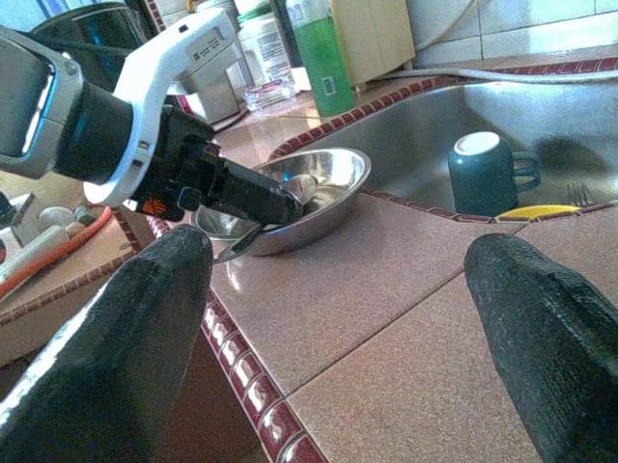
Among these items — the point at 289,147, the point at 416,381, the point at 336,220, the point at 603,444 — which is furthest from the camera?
the point at 289,147

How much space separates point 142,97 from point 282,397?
16.0 cm

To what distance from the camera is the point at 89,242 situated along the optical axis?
0.76 metres

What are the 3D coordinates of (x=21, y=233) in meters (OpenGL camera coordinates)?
(-0.506, -0.014, -0.688)

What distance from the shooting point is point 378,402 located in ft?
0.48

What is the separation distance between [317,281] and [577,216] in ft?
0.47

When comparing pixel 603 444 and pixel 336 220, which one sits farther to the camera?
pixel 336 220

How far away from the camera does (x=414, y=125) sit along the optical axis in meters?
0.60

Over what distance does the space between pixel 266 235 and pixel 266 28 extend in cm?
71.1

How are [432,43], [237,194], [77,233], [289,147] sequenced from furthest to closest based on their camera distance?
[77,233] > [432,43] > [289,147] > [237,194]

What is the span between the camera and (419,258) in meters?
0.22

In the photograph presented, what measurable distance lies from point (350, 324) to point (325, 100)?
0.46 meters

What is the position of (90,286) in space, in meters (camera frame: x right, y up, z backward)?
(-0.347, -0.097, -0.621)

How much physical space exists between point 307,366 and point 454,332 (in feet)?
0.21

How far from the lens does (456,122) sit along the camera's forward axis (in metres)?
0.58

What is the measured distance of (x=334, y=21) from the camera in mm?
547

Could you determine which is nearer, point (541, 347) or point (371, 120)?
point (541, 347)

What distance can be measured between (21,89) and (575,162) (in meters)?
0.55

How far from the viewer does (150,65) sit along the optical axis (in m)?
0.20

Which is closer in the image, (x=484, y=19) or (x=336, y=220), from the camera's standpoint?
(x=336, y=220)

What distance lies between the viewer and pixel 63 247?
2.371 ft

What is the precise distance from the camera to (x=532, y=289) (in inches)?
2.79

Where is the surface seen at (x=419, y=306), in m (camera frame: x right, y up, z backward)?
(0.053, -0.038, -0.184)
